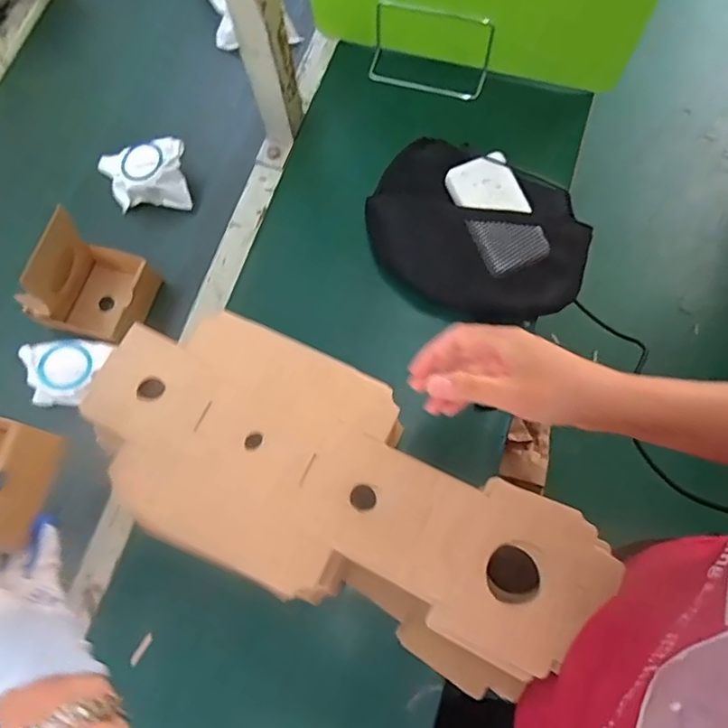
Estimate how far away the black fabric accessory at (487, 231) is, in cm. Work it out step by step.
Opposite edges: (372, 192), (580, 290)
Actual span: about 26.5 cm
Span in the image = sqrt((580 - 372)^2 + (290 - 192)^2) = 230 px
Focal length: about 560 px
Distance from the camera = focal length * actual span / span in the image = 560 * 26.5 / 230 = 64.5 cm
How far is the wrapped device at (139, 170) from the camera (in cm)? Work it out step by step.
Opposite edges: (97, 170), (181, 170)
Actual span: about 10.4 cm
Span in the image = 181 - 97 = 84 px
Distance from the camera = focal length * actual span / span in the image = 560 * 10.4 / 84 = 69.3 cm
